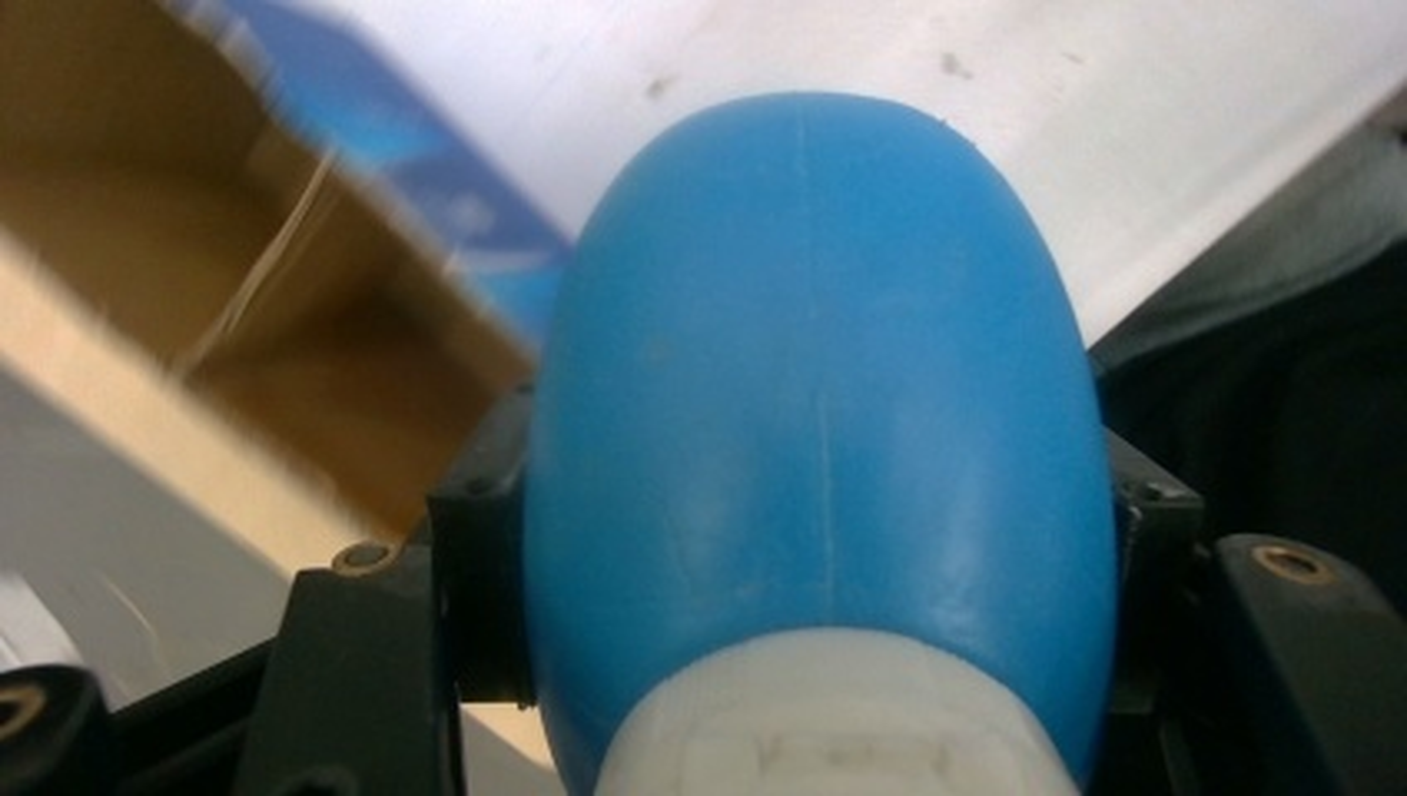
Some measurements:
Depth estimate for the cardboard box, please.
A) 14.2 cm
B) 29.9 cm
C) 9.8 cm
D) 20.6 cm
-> B
